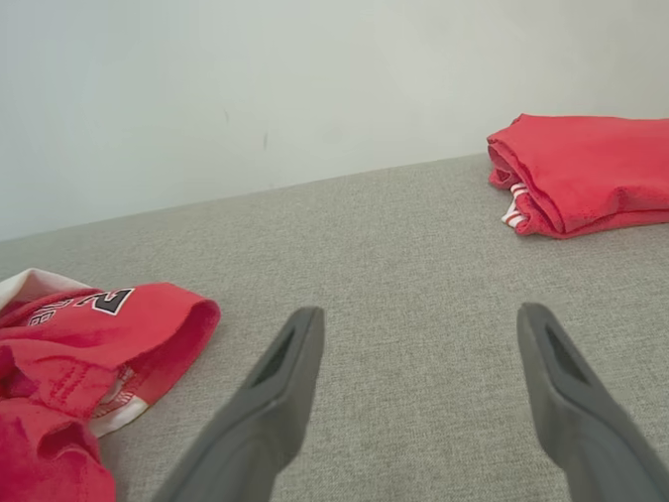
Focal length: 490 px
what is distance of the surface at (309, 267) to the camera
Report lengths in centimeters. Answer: 31.4 cm
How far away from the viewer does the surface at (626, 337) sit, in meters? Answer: 0.202 m
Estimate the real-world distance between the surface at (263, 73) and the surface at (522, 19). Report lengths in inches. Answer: 11.5 in
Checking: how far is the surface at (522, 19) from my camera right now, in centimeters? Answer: 52.4 cm
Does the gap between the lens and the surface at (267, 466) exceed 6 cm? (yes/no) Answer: Yes
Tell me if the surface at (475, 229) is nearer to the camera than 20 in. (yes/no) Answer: Yes
